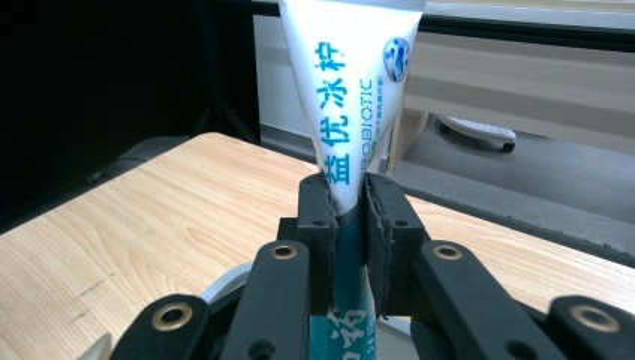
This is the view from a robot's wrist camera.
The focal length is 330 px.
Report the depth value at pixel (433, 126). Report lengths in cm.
about 188.9 cm
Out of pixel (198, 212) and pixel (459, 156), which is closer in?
pixel (198, 212)
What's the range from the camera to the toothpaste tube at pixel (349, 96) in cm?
about 8.9 cm
